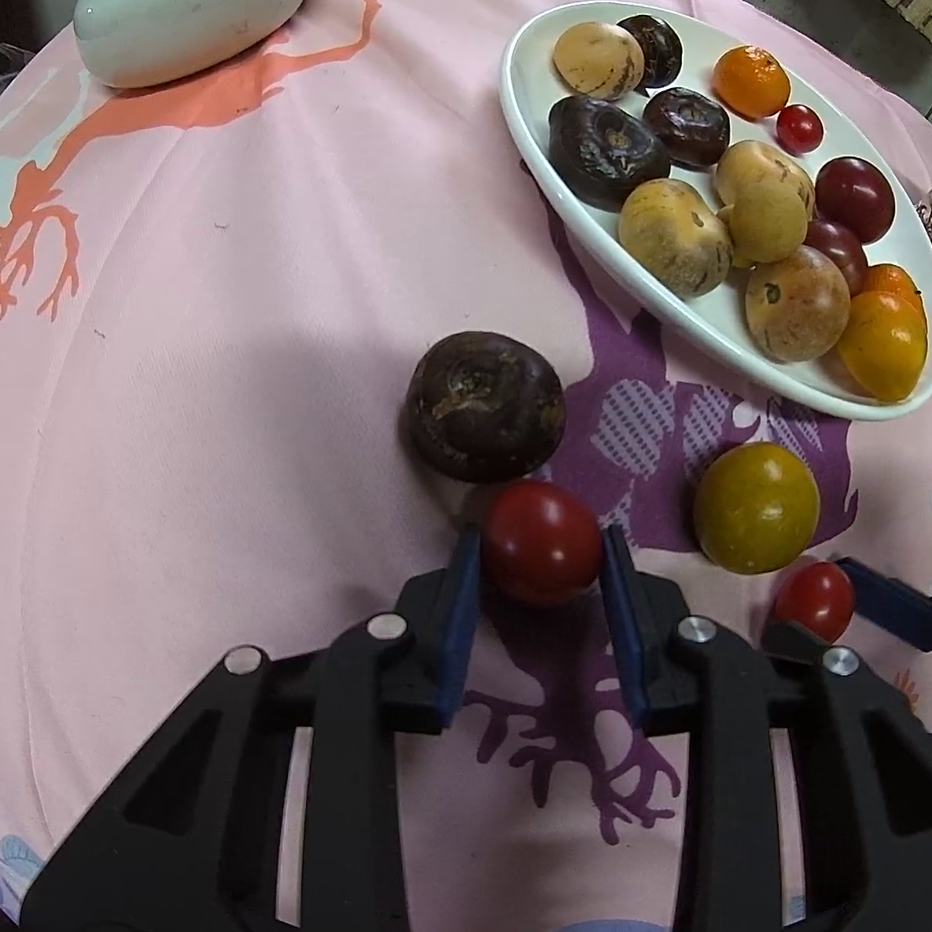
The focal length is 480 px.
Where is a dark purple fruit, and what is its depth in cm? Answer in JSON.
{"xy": [484, 407], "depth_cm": 12.0}
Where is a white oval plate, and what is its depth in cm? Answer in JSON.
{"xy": [532, 76], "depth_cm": 16.7}
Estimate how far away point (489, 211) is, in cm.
16.2
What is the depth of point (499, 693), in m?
0.117
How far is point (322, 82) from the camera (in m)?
0.161
